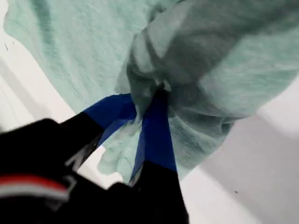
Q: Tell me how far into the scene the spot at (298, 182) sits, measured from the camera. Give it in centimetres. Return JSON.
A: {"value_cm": 13.9}
